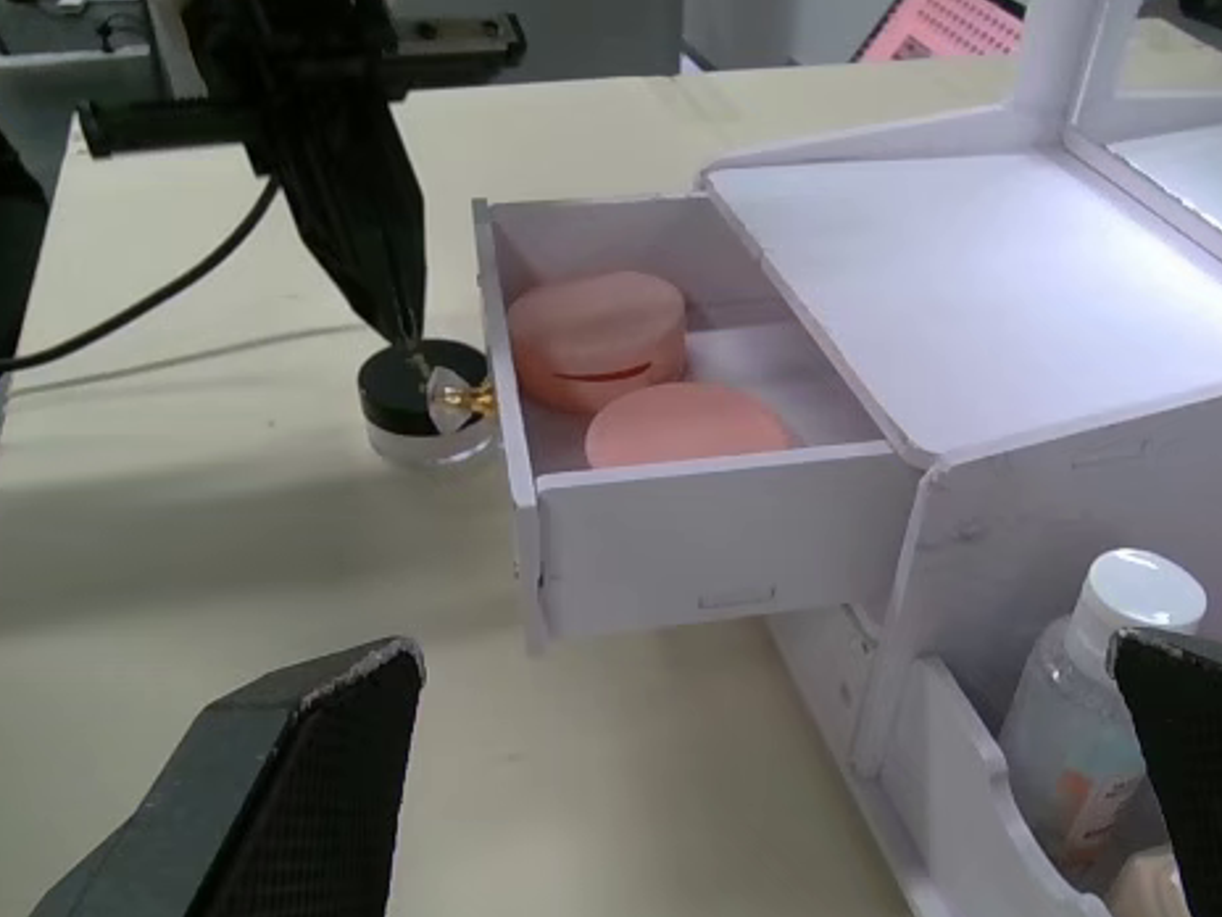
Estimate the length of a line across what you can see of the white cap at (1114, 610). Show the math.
True size ≈ 2.6 cm
Edges: (1065, 638), (1186, 572)
Apparent size = √((1186 - 1065)² + (638 - 572)²) = 138 px
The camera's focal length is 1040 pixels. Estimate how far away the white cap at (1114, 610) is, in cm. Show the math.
Depth = focal length · true size / apparent size = 1040 · 2.6 / 138 = 19.6 cm
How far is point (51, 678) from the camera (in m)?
0.317
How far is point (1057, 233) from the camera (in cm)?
30.0
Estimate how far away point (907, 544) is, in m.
0.233
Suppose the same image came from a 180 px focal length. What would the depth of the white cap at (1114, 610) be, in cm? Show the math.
Depth = focal length · true size / apparent size = 180 · 2.6 / 138 = 3.4 cm
